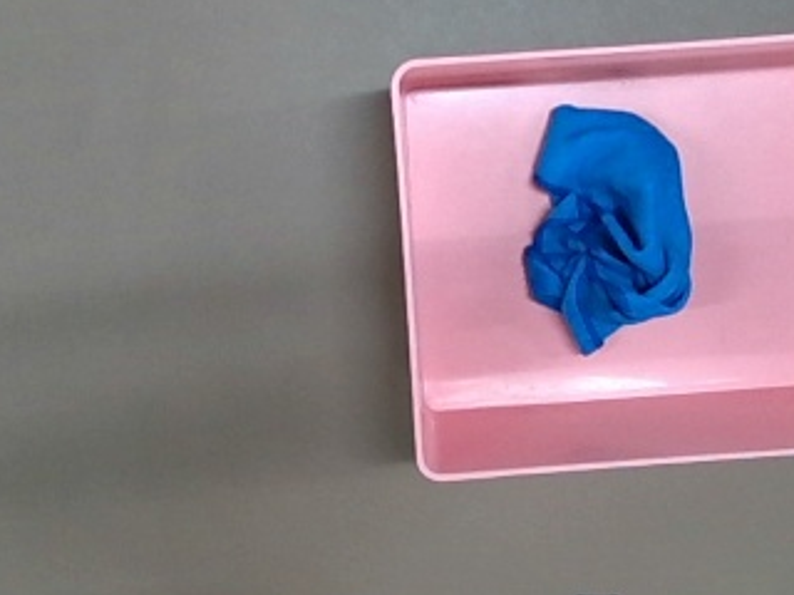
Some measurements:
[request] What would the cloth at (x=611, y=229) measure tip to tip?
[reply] 143 millimeters
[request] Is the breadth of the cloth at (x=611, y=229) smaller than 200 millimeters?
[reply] Yes
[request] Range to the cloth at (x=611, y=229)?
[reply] 594 millimeters
